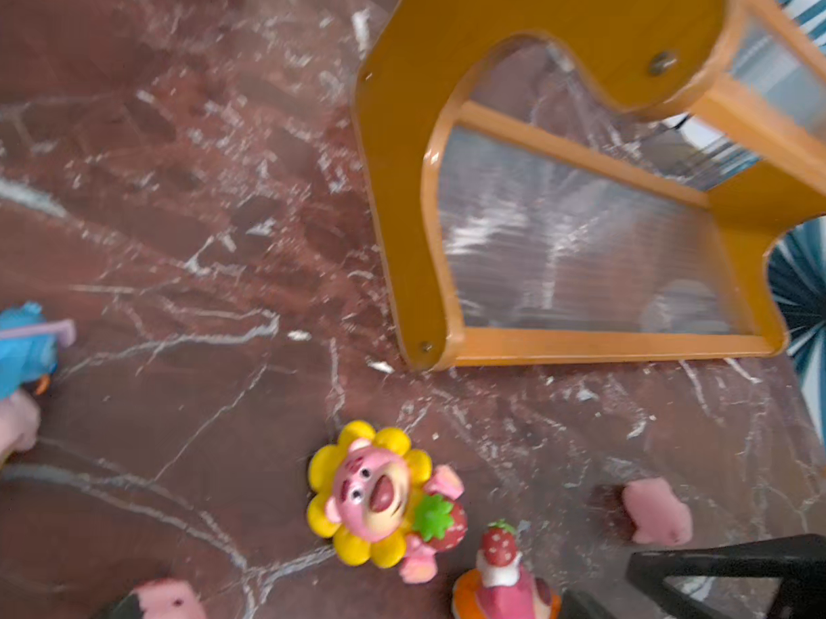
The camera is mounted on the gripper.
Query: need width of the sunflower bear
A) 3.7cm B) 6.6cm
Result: B
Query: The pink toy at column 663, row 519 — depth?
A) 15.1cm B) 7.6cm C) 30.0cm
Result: C
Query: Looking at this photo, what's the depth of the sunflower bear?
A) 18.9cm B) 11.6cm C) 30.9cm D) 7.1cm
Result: A
